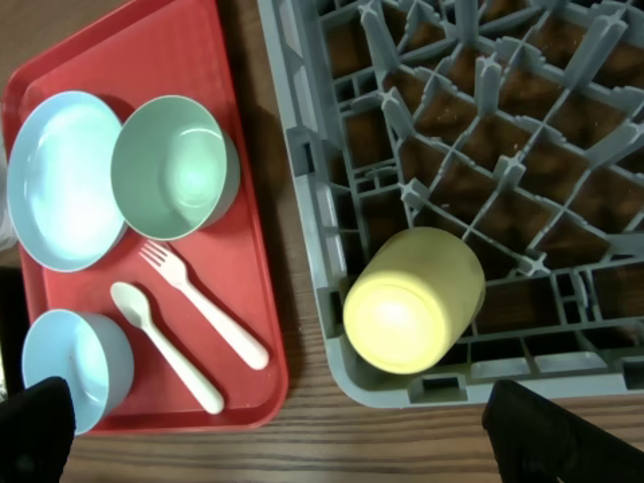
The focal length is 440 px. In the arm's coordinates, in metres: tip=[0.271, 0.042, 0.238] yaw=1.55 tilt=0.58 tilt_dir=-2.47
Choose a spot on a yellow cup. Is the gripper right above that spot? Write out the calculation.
Yellow cup: pixel (412, 298)
Going straight down, the gripper lands at: (387, 311)
Offset right in the image: about 0.012 m
Offset up in the image: about 0.008 m
Image right, in the arm's axes = (cos(yaw), sin(yaw)) = (cos(1.55), sin(1.55)) = (0.021, 1.000)
Image up, in the arm's axes = (-sin(yaw), cos(yaw)) = (-1.000, 0.021)
Move = offset right * image right + offset up * image up = 0.012 * (0.021, 1.000) + 0.008 * (-1.000, 0.021) = (-0.008, 0.012) m
New position = tip + move = (0.271, 0.042) + (-0.008, 0.012) = (0.263, 0.054) m
Distance to move = sqrt((-0.008)^2 + 0.012^2) = 0.014 m
Lined up (within 0.02 m)? 0.014 < 0.02, so yes
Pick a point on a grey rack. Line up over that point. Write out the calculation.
Grey rack: pixel (499, 134)
Going straight down, the gripper lands at: (387, 311)
Offset right in the image: about 0.059 m
Offset up in the image: about 0.110 m
Image right, in the arm's axes = (cos(yaw), sin(yaw)) = (cos(1.55), sin(1.55)) = (0.021, 1.000)
Image up, in the arm's axes = (-sin(yaw), cos(yaw)) = (-1.000, 0.021)
Move = offset right * image right + offset up * image up = 0.059 * (0.021, 1.000) + 0.110 * (-1.000, 0.021) = (-0.109, 0.061) m
New position = tip + move = (0.271, 0.042) + (-0.109, 0.061) = (0.162, 0.103) m
Distance to move = sqrt((-0.109)^2 + 0.061^2) = 0.125 m
Lined up already (within 0.02 m)? 0.125 >= 0.02, so no
